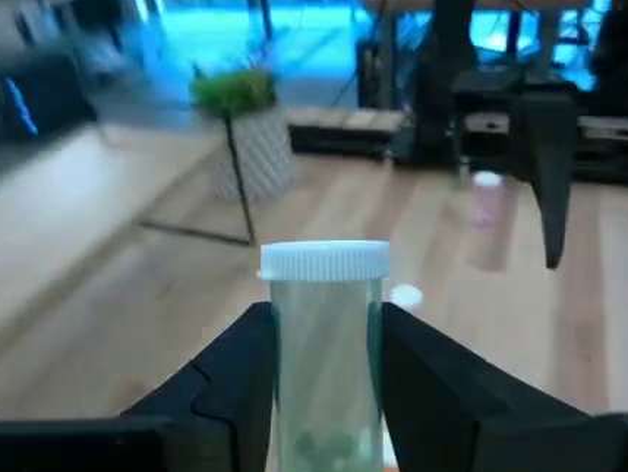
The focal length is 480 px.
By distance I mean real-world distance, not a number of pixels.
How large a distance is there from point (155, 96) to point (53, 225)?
3415 mm

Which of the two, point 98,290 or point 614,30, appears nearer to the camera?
point 614,30

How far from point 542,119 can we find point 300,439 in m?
0.203

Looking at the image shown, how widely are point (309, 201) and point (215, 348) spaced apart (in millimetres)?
605

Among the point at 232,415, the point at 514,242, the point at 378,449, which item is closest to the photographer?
the point at 232,415

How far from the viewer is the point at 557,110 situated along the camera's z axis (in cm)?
23.3

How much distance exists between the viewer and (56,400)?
1.387 ft

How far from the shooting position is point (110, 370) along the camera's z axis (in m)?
0.450

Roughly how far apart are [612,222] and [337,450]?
61.2 centimetres

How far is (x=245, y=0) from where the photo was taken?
431.4 cm

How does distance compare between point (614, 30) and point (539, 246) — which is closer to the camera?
point (614, 30)

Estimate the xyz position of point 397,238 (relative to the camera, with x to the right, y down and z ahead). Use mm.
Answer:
(102, 3, 596)

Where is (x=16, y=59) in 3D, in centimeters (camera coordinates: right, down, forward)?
(-201.9, -120.0, 306.8)

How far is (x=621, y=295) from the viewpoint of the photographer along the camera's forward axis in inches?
19.36

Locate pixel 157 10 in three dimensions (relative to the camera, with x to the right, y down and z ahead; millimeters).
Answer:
(-1476, -2113, 4368)

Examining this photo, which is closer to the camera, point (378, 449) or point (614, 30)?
point (378, 449)

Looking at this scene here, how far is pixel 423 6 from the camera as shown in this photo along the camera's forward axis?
179.8 cm

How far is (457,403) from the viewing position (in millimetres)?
64

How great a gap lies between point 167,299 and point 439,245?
1.067 feet

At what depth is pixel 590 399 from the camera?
0.397 metres

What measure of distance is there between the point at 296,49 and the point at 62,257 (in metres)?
3.732

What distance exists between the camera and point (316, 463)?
0.303 ft

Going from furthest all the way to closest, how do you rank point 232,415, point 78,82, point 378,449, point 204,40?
point 204,40
point 78,82
point 378,449
point 232,415
